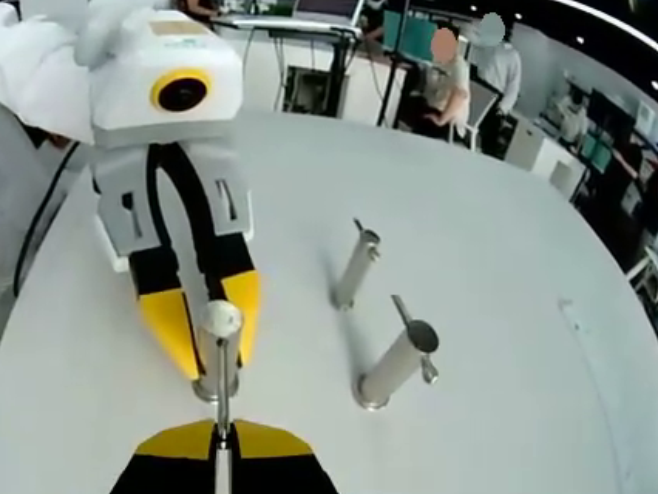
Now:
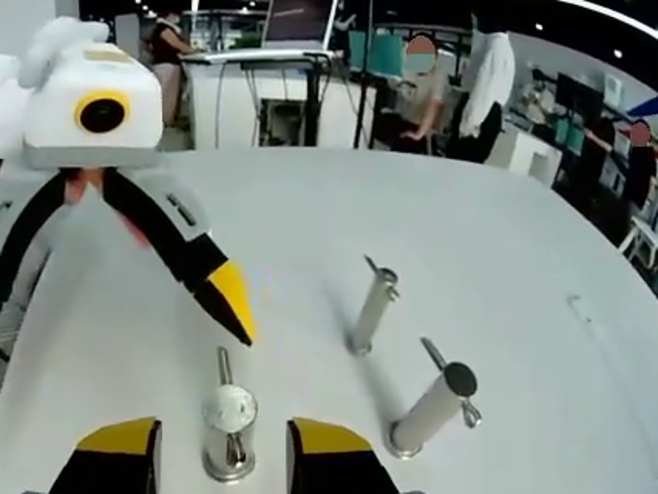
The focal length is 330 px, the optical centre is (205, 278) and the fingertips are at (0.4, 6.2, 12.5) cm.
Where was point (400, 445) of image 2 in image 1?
[367, 396]
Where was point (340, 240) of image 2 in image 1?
[343, 202]
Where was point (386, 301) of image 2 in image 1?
[368, 261]
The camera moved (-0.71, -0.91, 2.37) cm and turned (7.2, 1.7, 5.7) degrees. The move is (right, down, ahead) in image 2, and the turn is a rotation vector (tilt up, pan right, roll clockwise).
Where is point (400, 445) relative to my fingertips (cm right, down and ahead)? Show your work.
In image 1: (367, 396)
Lens distortion: too large to triangulate
Depth ≈ 13.3 cm
Right of the camera ≈ 10.1 cm
Down from the camera ≈ 8.7 cm
From the fingertips = (right, down, depth) - fingertips = (10.1, 8.7, 13.3) - (0.4, 6.2, 12.5) = (9.7, 2.5, 0.8) cm
If I closed now, would that point be between the fingertips? no
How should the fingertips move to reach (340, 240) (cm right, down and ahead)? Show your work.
In image 1: (343, 202)
Lens distortion: too large to triangulate
Depth ≈ 29.8 cm
Right of the camera ≈ 13.0 cm
Down from the camera ≈ -3.7 cm
From the fingertips = (right, down, depth) - fingertips = (13.0, -3.7, 29.8) - (0.4, 6.2, 12.5) = (12.6, -9.9, 17.3) cm
If I closed now, would that point be between the fingertips? no
